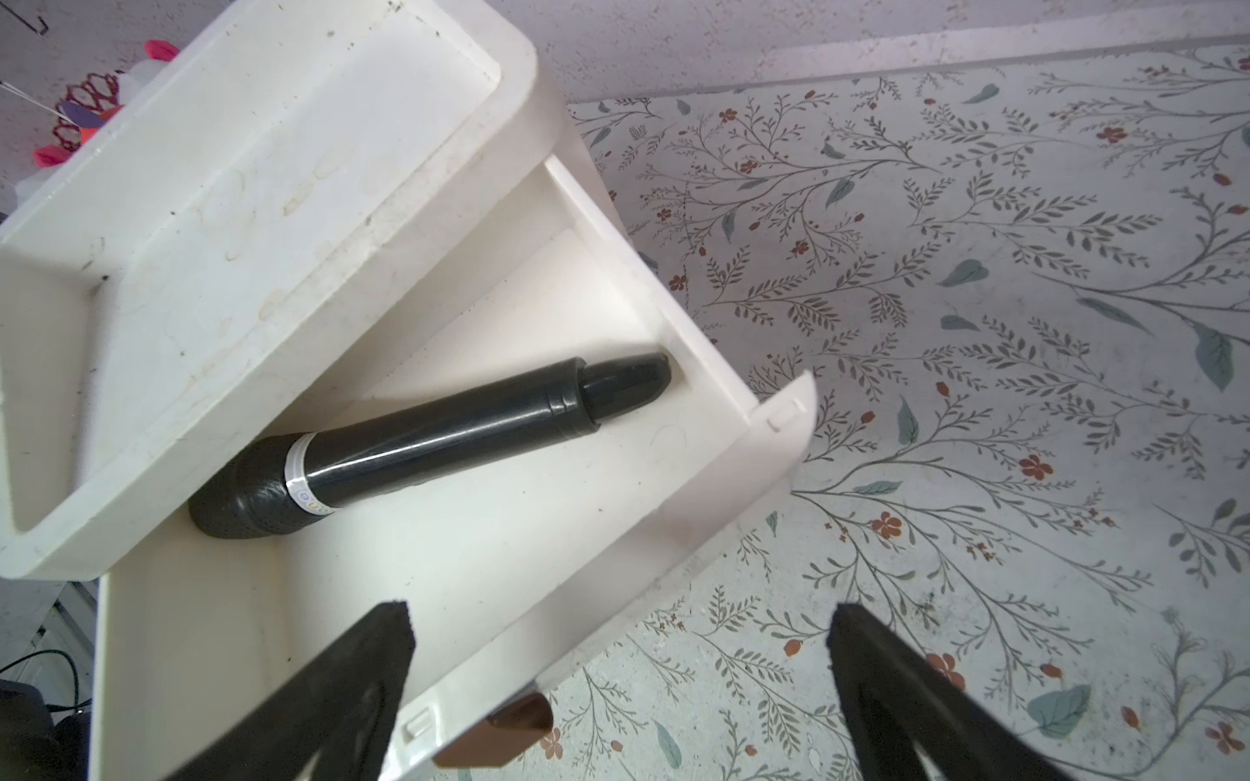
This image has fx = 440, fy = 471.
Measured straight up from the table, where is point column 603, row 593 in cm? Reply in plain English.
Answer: It's 21.7 cm up.
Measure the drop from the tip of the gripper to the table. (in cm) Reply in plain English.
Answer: The tips are 23.2 cm up.
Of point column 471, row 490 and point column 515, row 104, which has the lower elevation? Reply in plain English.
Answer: It's point column 471, row 490.
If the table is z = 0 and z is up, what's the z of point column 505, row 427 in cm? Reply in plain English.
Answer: Its height is 18.6 cm.
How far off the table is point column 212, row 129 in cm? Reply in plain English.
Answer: It's 25.6 cm up.
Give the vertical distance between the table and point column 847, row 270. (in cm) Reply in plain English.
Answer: Its height is 0.0 cm.
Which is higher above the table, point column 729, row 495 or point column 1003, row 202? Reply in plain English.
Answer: It's point column 729, row 495.
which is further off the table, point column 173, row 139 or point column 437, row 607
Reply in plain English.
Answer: It's point column 173, row 139.
